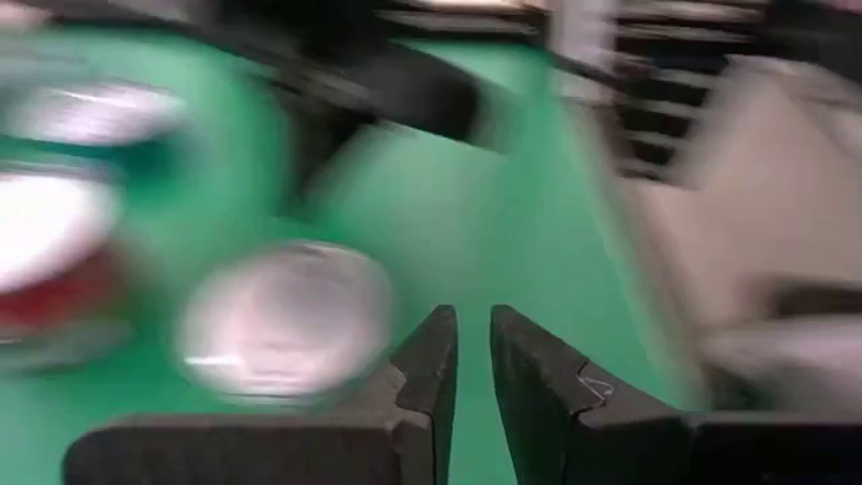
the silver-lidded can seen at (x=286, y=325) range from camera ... 22.5 cm.
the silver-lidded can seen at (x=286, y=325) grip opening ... 11.2 cm.
